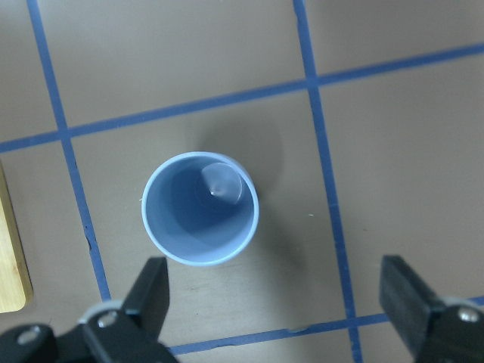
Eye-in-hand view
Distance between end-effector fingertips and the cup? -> 19.3 centimeters
